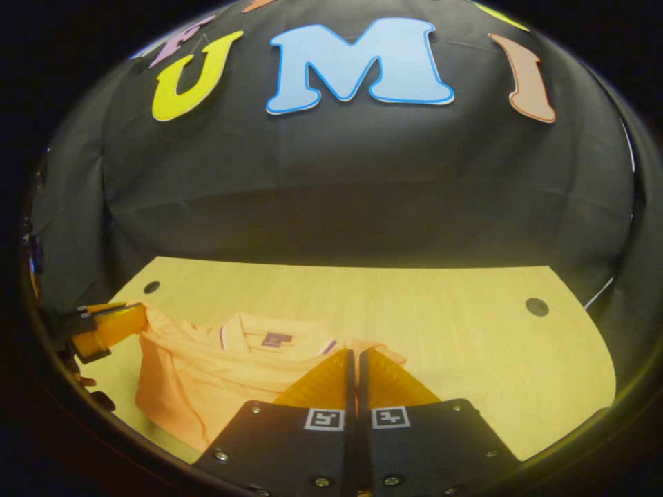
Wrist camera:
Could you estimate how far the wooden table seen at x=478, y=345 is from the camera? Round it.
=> 22 cm.
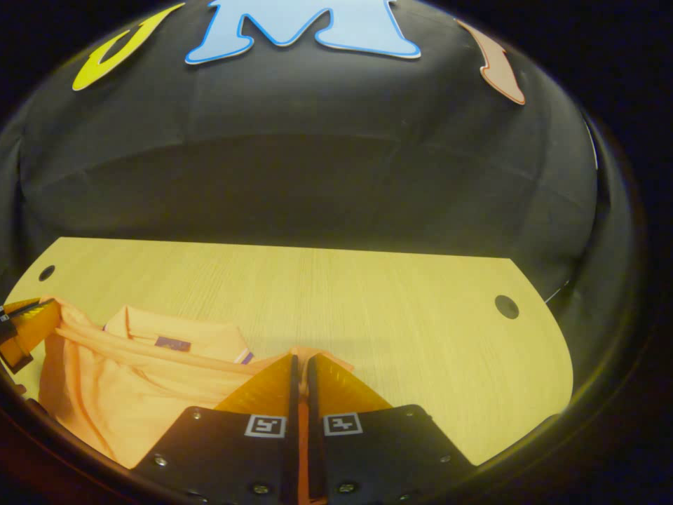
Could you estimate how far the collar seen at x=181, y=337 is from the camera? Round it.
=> 16 cm.
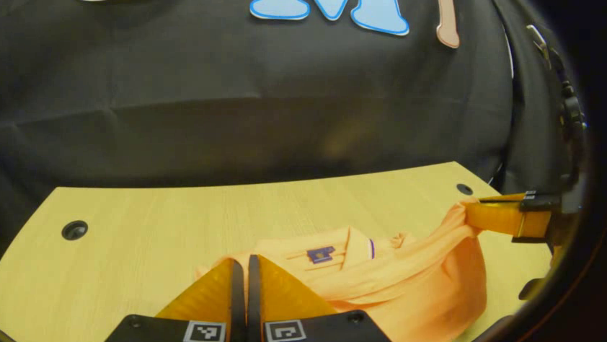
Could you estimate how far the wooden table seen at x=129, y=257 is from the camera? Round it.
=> 23 cm.
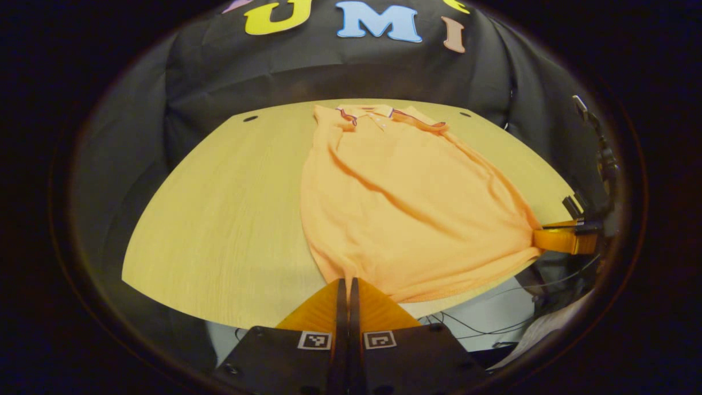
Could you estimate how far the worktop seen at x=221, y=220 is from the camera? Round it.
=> 20 cm.
